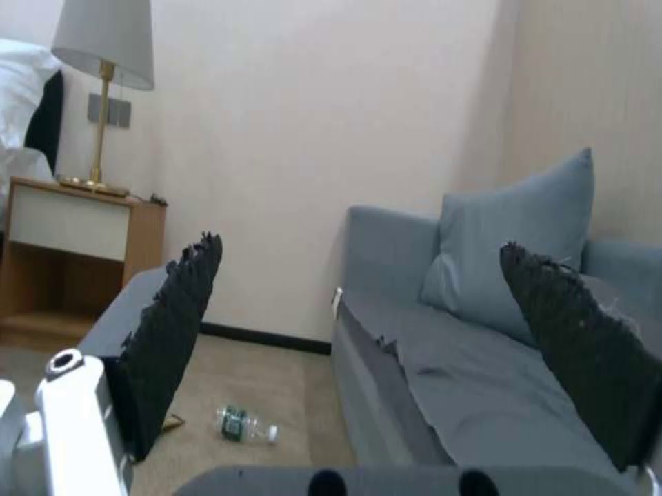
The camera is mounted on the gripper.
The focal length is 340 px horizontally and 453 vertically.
- camera depth of the bottle: 93.1cm.
- the bottle end-to-end length: 17.2cm.
